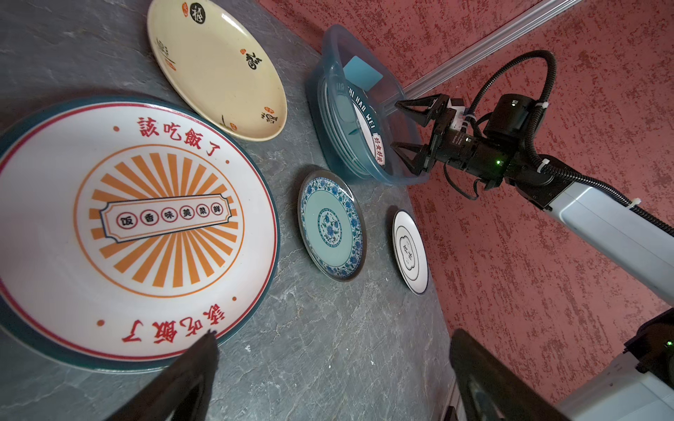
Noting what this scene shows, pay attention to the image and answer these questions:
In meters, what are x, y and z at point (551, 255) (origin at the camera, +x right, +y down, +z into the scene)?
(0.526, 0.105, 0.574)

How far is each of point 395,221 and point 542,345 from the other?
0.48 meters

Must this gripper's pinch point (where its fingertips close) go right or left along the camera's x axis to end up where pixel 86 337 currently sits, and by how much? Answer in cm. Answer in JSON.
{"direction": "left", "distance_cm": 13.5}

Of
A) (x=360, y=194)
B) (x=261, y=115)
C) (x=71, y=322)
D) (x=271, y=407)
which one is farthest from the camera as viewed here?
(x=360, y=194)

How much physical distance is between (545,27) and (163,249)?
87.2 cm

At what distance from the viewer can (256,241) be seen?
23.5 cm

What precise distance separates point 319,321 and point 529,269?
23.65 inches

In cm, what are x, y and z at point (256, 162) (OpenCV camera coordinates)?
(-9.1, -5.1, 27.6)

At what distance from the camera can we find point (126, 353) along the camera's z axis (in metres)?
0.14

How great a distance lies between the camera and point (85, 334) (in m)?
0.13

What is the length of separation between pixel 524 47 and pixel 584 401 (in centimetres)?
69.8

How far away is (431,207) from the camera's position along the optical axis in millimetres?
734

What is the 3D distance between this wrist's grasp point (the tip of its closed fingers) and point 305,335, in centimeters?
18.9

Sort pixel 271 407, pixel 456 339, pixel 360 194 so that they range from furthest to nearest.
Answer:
pixel 360 194 → pixel 271 407 → pixel 456 339

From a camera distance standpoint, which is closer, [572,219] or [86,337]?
[86,337]

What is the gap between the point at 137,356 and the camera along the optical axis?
0.463 ft

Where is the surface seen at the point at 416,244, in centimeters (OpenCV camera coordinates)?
(20.6, 8.4, 59.8)

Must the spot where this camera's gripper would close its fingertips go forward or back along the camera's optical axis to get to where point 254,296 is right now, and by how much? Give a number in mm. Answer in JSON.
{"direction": "forward", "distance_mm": 115}

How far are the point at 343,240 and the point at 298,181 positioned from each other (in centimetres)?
10.8

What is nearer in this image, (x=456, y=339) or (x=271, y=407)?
(x=456, y=339)

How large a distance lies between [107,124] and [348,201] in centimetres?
29.3

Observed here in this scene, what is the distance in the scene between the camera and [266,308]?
9.23 inches

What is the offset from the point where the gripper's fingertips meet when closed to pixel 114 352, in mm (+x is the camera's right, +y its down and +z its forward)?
(-125, 26, 41)

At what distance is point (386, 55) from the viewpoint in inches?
23.03

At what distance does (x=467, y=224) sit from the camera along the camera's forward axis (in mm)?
678

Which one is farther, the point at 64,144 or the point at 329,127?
the point at 329,127

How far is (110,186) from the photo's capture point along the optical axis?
0.529 feet
